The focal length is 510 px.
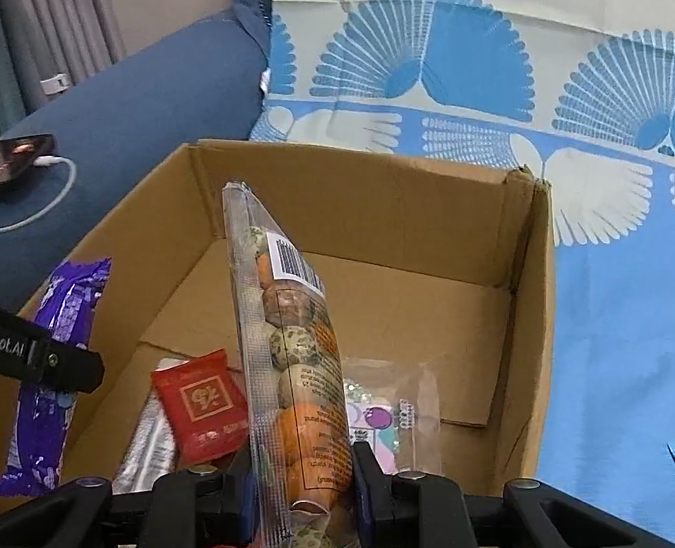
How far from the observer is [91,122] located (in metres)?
0.426

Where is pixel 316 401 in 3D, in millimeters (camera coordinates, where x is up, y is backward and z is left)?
(-32, -126, 5)

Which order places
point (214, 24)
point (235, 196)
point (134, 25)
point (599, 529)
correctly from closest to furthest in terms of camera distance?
point (599, 529) < point (235, 196) < point (214, 24) < point (134, 25)

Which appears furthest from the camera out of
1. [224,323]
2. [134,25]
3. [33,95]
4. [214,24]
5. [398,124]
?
[134,25]

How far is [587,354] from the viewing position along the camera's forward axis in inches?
14.29

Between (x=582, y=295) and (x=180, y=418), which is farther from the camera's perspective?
(x=582, y=295)

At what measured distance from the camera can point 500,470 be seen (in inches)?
8.76

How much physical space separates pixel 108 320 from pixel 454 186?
0.258m

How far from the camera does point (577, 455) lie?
11.80 inches

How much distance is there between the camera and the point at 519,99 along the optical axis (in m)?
0.539

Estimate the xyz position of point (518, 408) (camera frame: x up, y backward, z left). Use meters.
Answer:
(-0.063, -0.233, -0.089)

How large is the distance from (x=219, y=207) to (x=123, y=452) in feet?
0.729

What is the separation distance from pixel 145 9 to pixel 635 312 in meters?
0.998

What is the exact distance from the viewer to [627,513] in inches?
10.30

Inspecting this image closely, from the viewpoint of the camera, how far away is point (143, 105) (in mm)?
468

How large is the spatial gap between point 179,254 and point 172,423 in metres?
0.156

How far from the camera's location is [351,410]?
0.293 metres

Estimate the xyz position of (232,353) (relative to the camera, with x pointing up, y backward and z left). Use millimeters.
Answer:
(-56, -358, 75)

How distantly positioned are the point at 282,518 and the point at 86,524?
0.162 ft

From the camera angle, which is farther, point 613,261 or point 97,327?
point 613,261

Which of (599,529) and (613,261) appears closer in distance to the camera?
(599,529)

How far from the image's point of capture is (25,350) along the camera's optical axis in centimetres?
13.1

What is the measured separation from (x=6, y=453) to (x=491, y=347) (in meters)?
0.323
